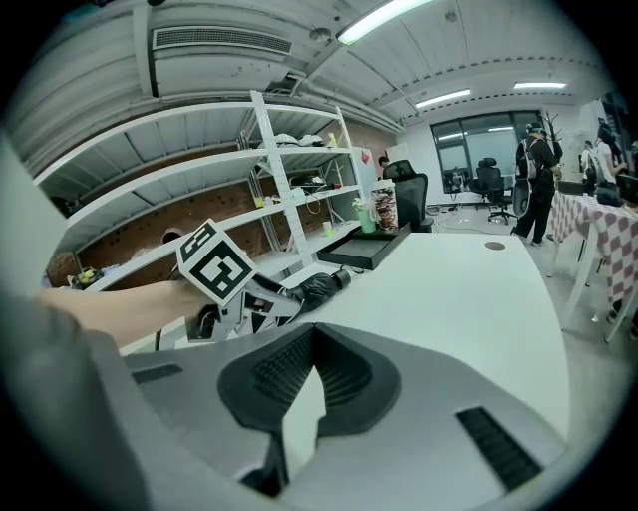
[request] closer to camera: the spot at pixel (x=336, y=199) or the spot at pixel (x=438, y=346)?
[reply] The spot at pixel (x=438, y=346).
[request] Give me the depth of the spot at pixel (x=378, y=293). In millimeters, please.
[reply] Approx. 281 millimetres.
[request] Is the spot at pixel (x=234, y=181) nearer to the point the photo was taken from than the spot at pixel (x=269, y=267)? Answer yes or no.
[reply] No.
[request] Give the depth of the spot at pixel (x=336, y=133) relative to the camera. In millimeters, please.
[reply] Approx. 2343 millimetres.
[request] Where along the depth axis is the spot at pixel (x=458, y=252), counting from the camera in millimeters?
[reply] Approx. 305 millimetres.
